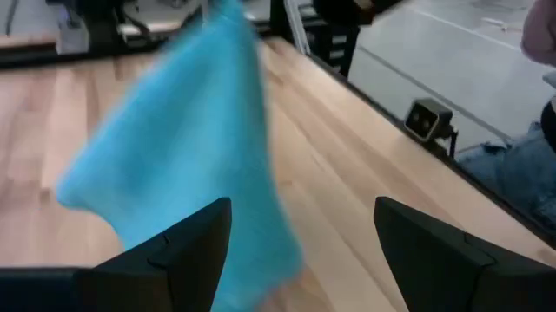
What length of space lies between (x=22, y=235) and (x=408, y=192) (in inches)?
15.54

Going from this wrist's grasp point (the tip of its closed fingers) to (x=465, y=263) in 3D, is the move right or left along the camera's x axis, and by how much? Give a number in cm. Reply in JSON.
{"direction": "right", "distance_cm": 3.2}

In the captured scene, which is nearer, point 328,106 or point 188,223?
point 188,223

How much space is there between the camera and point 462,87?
7.650ft

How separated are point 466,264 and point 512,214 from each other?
1.077 feet

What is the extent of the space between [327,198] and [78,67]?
50.3 centimetres

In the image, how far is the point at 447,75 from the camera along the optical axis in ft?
8.115

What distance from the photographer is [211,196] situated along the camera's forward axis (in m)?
0.148

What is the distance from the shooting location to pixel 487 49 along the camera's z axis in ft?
9.836

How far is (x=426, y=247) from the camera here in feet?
0.249

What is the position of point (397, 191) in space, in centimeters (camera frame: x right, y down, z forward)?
(13.5, 3.7, 32.4)

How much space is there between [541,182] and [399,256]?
77.6 cm

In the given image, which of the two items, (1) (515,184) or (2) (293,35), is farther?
(1) (515,184)

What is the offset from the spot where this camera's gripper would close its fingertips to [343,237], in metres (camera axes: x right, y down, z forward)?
(0.052, 0.059, 0.166)

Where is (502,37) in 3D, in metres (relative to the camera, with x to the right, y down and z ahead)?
(2.535, -1.384, 3.176)

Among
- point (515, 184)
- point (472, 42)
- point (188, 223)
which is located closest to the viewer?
point (188, 223)

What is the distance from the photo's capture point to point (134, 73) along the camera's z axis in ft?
1.634

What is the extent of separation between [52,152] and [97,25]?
0.295 meters

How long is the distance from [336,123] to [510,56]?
3460 mm

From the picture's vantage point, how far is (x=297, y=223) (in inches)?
11.24

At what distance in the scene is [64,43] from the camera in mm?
519

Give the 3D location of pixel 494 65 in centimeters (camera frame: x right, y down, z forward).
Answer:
(207.7, -90.6, 269.6)

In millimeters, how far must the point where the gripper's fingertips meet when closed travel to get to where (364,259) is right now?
181

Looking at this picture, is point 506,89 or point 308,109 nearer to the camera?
point 308,109

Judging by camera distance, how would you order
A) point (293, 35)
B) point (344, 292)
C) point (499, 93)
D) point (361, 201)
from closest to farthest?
point (344, 292), point (361, 201), point (293, 35), point (499, 93)

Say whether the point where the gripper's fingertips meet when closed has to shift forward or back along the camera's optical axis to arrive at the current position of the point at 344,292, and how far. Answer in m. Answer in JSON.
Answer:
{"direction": "forward", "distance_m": 0.127}

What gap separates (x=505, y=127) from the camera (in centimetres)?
194.5
